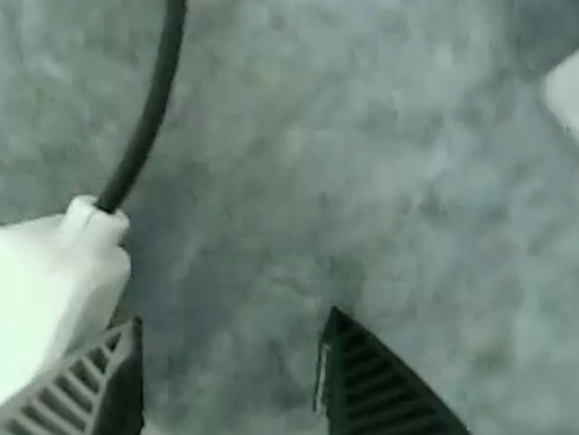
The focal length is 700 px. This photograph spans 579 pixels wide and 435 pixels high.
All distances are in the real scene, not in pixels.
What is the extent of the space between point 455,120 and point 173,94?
0.05 m

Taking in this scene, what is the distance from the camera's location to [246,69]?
4.93 inches

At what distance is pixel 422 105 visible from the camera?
0.399 ft

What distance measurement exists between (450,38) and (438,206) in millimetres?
28

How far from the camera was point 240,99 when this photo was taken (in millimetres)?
126

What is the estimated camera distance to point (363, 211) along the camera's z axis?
0.408 feet

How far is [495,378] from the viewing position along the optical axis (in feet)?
0.41

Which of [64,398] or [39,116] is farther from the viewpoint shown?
[39,116]

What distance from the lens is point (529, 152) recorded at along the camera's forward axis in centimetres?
12.0

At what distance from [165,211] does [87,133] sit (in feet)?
0.07

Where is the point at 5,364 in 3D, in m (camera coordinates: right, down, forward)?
(-0.045, 0.023, 0.107)

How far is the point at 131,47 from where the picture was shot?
0.13 metres

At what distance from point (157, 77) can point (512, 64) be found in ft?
0.20

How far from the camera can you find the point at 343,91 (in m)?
0.12

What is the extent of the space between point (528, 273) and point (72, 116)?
0.281ft

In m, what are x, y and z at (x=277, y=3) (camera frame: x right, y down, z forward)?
(-0.002, -0.037, 0.124)

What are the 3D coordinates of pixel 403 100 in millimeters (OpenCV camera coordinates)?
(19, -20, 122)

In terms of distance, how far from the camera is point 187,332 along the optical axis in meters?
0.13

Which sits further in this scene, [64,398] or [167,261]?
[167,261]
